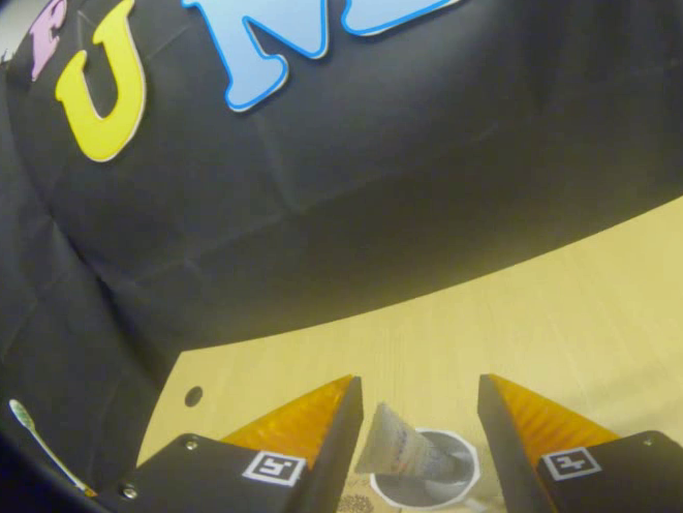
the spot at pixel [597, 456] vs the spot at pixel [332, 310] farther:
spot at pixel [332, 310]
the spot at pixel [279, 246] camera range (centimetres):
53.0
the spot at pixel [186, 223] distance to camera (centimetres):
55.7
